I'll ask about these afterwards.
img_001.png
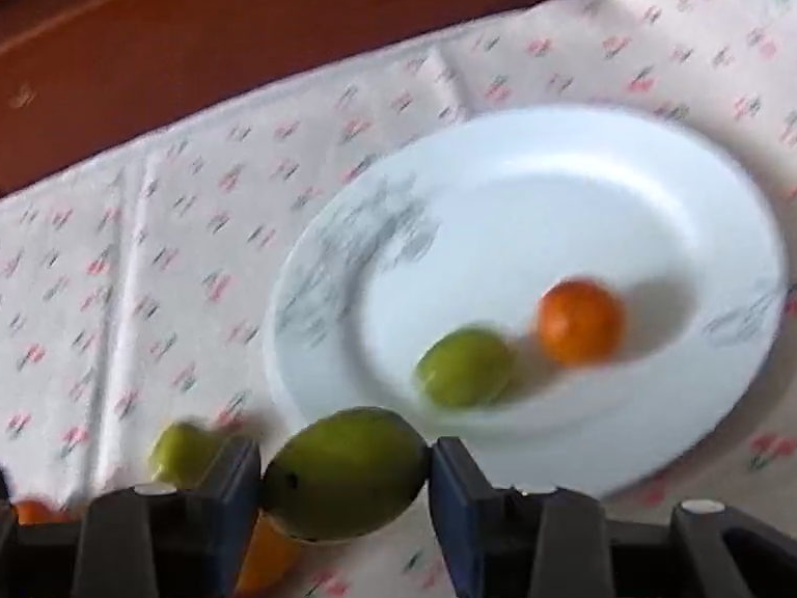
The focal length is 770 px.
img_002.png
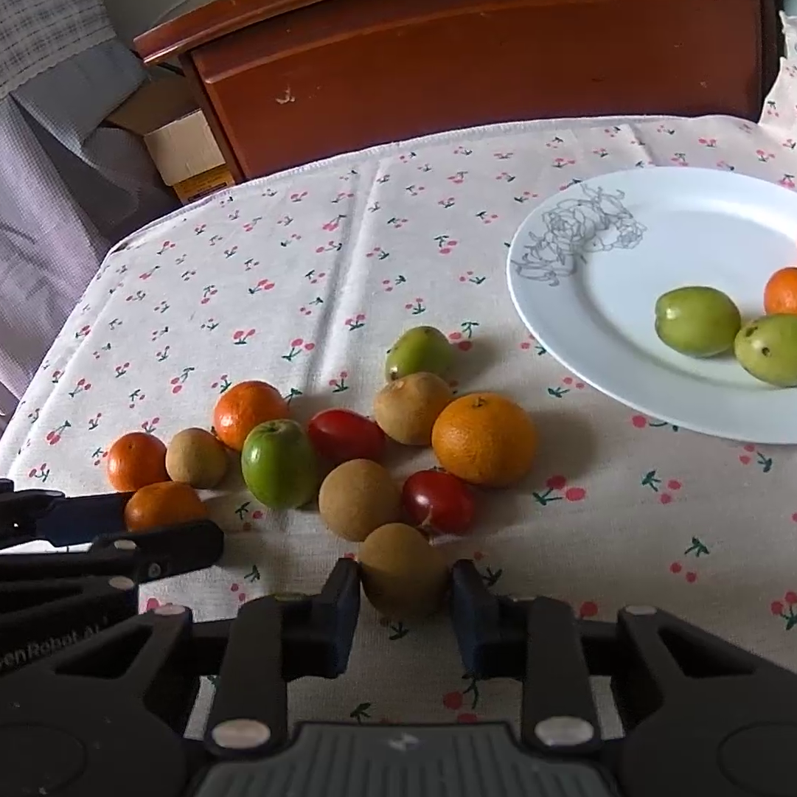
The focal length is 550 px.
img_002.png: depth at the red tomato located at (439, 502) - 174 mm
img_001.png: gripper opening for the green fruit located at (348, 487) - 32 mm
